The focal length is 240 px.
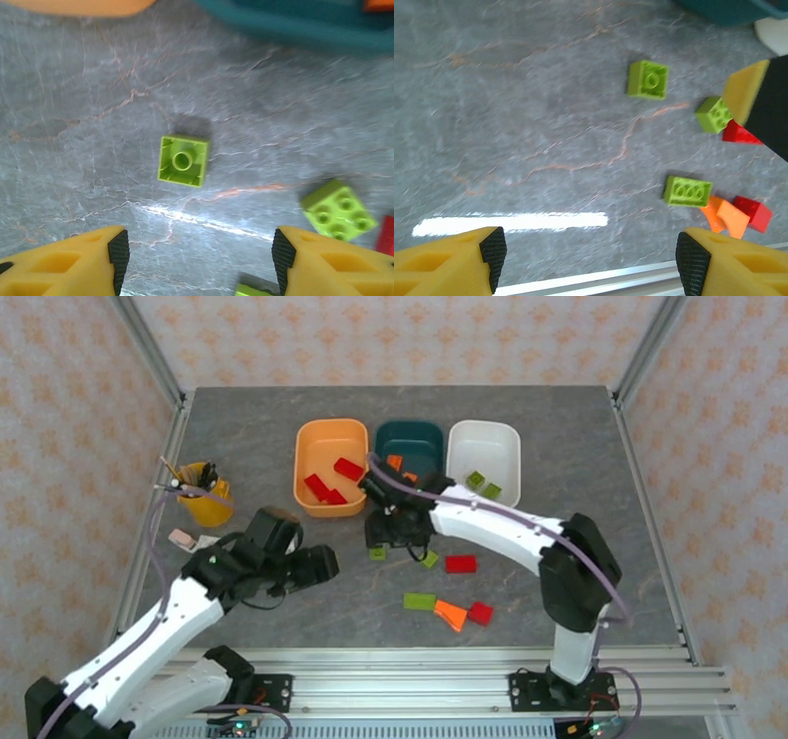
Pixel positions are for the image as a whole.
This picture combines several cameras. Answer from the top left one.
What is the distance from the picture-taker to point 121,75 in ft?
0.617

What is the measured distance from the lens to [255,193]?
7.13 inches

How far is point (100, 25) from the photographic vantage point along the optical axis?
0.185 m

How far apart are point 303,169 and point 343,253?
10.9cm

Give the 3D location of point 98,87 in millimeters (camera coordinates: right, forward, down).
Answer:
(-82, 193, -47)

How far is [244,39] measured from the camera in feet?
0.546

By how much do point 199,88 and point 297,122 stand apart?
7.3cm

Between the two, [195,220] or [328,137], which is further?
[195,220]

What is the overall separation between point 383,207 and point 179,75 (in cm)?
17.1

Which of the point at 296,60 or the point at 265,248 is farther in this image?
the point at 265,248

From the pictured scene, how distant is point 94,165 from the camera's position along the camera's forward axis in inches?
8.06

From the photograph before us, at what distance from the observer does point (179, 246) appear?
20.0 cm

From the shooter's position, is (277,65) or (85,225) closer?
(277,65)

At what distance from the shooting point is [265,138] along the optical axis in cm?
17.4

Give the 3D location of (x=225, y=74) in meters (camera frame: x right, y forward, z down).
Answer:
(0.019, 0.173, -0.051)

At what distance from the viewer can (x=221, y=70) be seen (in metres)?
0.173
